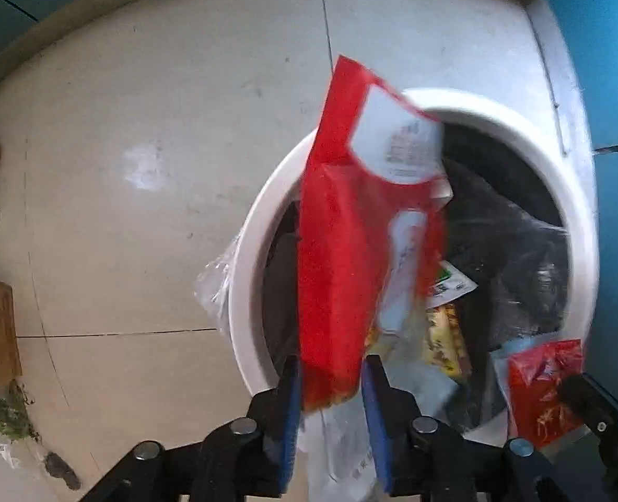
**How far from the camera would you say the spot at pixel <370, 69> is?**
15.9 inches.

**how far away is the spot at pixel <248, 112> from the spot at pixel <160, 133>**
5.3 inches.

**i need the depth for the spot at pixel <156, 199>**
16.4 inches.

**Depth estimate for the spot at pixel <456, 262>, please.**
11.6 inches.

